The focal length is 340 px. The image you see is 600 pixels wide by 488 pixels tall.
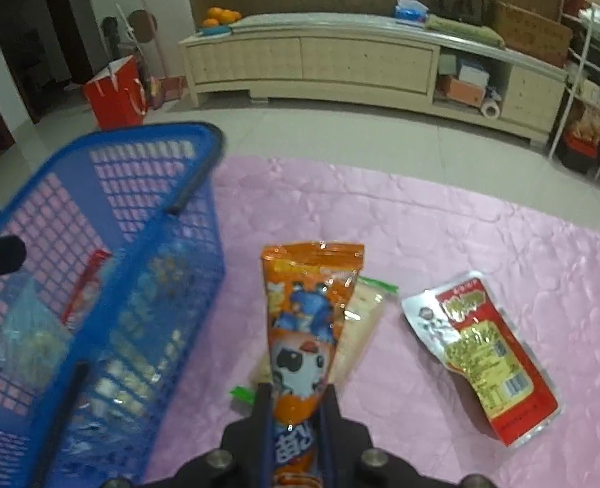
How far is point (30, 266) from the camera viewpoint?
0.710 feet

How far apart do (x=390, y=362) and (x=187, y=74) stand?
1.636 metres

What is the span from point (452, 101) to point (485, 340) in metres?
1.378

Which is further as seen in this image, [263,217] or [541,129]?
[541,129]

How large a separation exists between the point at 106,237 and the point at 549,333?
42.1 cm

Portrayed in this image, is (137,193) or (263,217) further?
(263,217)

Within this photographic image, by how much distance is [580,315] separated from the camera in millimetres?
235

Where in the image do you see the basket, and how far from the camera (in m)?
[161, 151], 0.234 m

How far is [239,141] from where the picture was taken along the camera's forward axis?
1269 millimetres

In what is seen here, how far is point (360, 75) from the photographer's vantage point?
4.218 ft

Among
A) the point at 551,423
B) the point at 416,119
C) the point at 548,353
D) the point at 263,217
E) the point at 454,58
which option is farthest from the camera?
the point at 416,119

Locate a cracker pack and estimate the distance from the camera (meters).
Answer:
[361, 317], 0.237 meters

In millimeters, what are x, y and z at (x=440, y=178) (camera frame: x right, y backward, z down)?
(470, -1067, -234)

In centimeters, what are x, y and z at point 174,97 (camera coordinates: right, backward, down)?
(-69.9, -172.5, -87.0)

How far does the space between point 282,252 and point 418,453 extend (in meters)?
0.165

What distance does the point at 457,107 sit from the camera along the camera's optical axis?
1269 millimetres

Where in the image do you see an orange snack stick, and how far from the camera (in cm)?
(306, 339), 9.9 cm

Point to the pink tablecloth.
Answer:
[569, 483]

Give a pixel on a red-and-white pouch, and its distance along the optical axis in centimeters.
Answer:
[481, 339], 22.1 centimeters

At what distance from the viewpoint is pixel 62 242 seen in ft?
0.821

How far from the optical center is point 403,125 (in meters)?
1.307

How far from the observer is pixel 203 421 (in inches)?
7.88
